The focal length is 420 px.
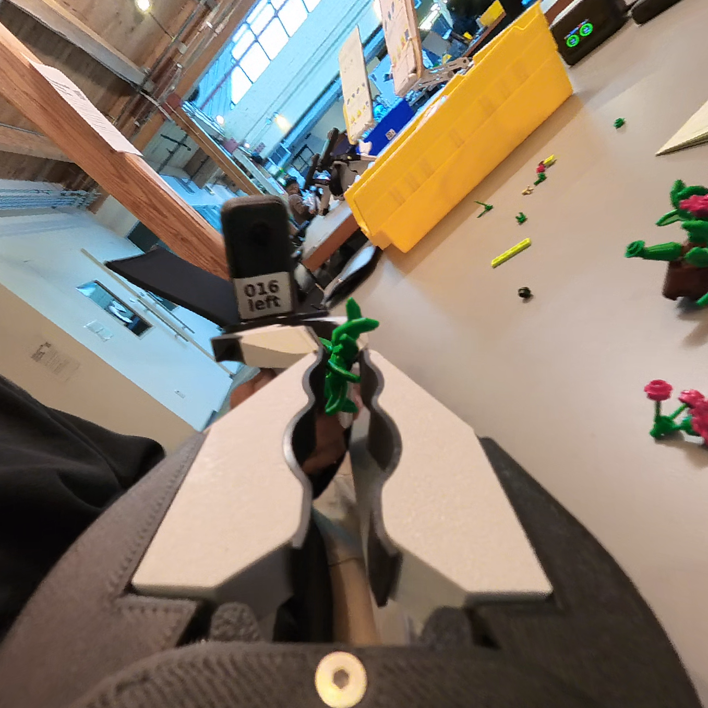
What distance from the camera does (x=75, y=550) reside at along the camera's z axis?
0.214ft

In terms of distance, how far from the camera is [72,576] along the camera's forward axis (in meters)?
0.061

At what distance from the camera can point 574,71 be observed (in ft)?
2.013

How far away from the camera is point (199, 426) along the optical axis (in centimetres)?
438.9

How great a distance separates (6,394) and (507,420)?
0.334 metres

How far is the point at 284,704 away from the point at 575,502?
13.9 cm

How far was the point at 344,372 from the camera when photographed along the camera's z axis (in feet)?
0.508

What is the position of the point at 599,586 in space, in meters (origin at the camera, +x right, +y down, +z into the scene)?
(0.037, 0.036, 0.062)

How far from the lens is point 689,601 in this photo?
0.107 metres

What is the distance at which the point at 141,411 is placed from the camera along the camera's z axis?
4.115 metres

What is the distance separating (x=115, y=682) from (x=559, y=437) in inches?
6.87

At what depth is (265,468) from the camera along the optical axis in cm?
8.3

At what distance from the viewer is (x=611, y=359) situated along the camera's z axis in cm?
18.8

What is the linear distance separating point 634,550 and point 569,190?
303mm

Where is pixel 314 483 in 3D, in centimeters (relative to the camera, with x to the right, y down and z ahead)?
(-2.7, 8.8, 27.3)

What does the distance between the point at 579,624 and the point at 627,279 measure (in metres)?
0.209

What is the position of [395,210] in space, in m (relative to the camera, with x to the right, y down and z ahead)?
(0.052, -0.179, 0.558)
